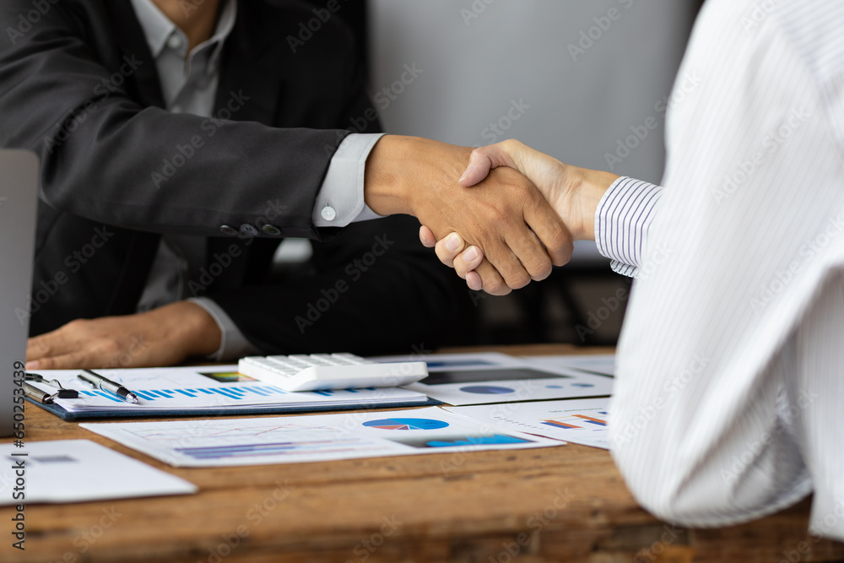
| real length of the clipboard | 11.3 in. |
| the line graph printout at (310, 437) longest visible dimension | 12.2 in. |
| the line graph printout at (310, 437) to the clipboard at (214, 414) straight line | 3.8 in. |
